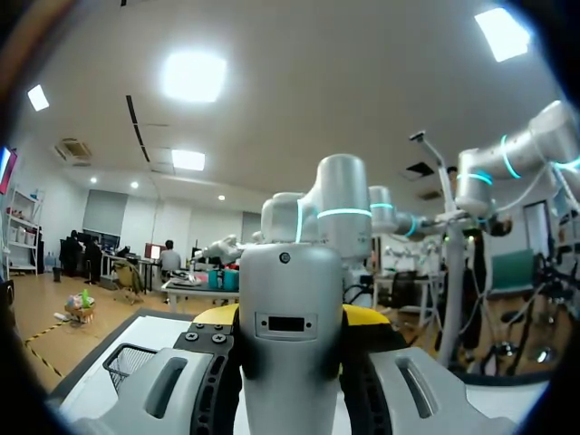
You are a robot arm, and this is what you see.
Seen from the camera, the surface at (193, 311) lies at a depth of 2.58 m.
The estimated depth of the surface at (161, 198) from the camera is 4.15 m.
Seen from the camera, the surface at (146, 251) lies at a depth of 3.52 m.
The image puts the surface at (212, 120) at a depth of 2.00 m.
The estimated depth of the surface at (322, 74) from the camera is 1.39 m.
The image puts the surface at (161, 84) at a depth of 1.23 m.
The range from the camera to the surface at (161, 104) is 1.52 m.
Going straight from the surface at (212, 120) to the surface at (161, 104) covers 0.73 m.
